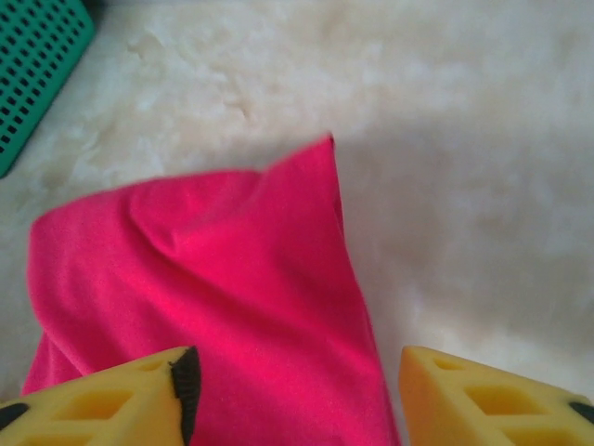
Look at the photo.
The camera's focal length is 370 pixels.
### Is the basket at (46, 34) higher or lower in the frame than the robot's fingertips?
higher

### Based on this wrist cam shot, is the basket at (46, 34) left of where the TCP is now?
yes

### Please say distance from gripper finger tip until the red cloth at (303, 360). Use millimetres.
64

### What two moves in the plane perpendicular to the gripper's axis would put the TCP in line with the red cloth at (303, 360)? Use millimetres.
right 2 / down 45

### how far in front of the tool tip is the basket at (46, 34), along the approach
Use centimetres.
30.9

